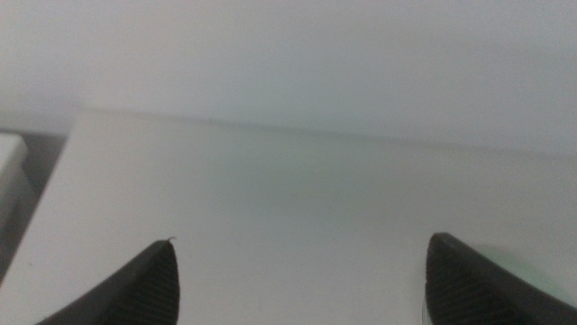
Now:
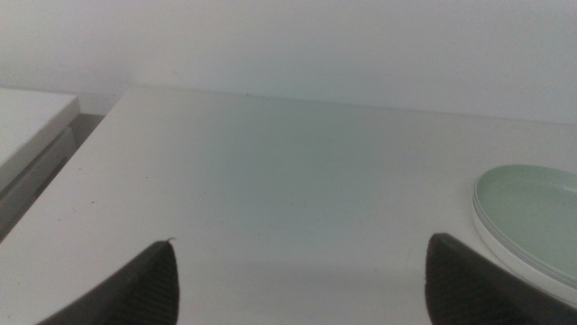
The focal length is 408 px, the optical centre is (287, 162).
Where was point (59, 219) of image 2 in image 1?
out of view
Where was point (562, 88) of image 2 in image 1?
[539, 125]
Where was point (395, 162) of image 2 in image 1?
[357, 230]
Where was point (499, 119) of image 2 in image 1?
[471, 151]
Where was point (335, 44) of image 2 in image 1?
[306, 83]
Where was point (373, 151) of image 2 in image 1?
[337, 213]
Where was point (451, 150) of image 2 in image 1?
[414, 206]
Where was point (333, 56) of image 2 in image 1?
[303, 93]
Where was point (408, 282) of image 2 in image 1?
out of view
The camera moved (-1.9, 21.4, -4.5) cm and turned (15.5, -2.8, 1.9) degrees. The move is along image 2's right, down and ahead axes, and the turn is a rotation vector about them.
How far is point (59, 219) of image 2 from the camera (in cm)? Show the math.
Same point in image 1: out of view, so can't triangulate
Depth by eye ~ 36.1 cm
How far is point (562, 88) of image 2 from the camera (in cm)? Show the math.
Same point in image 1: (539, 125)
Lens distortion: small
Corrected for the turn = (539, 125) rotated by (-15.5, 2.8, -1.9) degrees = (571, 228)
Disparity in y = 228 - 88 = 140 px
Pixels from centre = 228 - 162 = 66 px
Depth = (focal length * move down - pixels from centre * move ahead) / disparity = (408 * 21.4 - 66 * (-4.5)) / 140 = (8731.2 - (-297)) / 140 = 9028.2 / 140 = 64.5 cm
